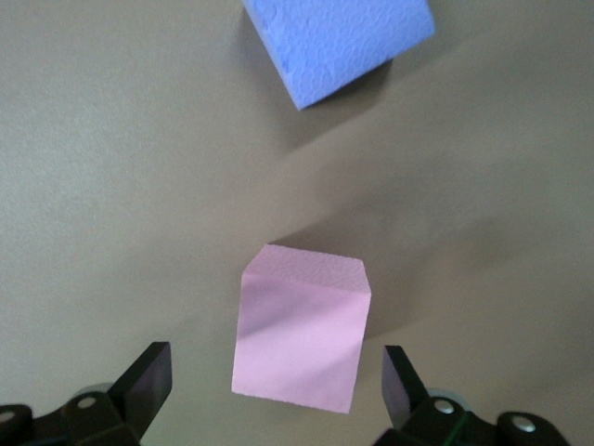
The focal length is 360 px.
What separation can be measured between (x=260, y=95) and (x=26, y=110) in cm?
12.9

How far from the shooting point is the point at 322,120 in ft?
0.650

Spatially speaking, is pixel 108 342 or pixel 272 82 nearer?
pixel 272 82

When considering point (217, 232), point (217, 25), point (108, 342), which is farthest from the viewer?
point (108, 342)

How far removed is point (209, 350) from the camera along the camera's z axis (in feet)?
0.802

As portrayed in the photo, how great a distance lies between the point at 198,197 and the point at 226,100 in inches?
2.26

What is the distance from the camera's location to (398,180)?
0.684 feet

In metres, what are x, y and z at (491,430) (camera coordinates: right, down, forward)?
(0.054, 0.057, 0.101)

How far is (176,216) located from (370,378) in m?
0.170

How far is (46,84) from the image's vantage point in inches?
7.55

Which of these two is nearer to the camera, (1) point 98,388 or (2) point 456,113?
(2) point 456,113

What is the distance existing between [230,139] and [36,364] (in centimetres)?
21.0

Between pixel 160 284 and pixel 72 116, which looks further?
pixel 160 284

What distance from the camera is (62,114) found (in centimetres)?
19.7

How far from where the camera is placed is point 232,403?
25.7 centimetres

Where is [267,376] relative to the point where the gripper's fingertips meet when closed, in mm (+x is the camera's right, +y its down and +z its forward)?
(-5, 8, 4)

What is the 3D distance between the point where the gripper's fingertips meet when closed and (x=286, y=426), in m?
0.128

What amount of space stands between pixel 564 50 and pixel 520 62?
2.3cm

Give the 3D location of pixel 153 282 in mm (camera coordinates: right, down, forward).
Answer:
(-93, 36, 229)

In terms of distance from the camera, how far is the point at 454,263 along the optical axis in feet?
0.735

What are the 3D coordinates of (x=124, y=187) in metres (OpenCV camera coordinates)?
(-0.102, -0.023, 0.210)

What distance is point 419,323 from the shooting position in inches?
9.33

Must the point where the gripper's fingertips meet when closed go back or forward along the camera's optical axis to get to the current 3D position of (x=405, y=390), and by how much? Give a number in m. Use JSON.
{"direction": "back", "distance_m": 0.047}

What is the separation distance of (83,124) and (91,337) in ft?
0.460

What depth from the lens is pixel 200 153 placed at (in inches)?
8.02

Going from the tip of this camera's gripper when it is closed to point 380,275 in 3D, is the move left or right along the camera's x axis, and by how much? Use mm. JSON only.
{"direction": "right", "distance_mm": 61}

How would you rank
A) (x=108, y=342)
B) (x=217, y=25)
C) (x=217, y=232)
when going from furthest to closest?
(x=108, y=342), (x=217, y=232), (x=217, y=25)
